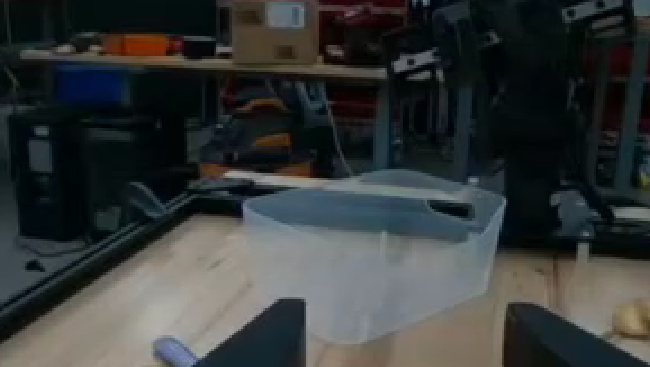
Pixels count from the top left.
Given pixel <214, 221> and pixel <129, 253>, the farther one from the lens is pixel <214, 221>.
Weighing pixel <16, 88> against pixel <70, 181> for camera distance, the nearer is pixel <70, 181>.
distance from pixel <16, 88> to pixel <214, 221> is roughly 344.6 cm
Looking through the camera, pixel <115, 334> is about 53.2 cm away.
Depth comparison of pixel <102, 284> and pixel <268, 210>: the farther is pixel <268, 210>.
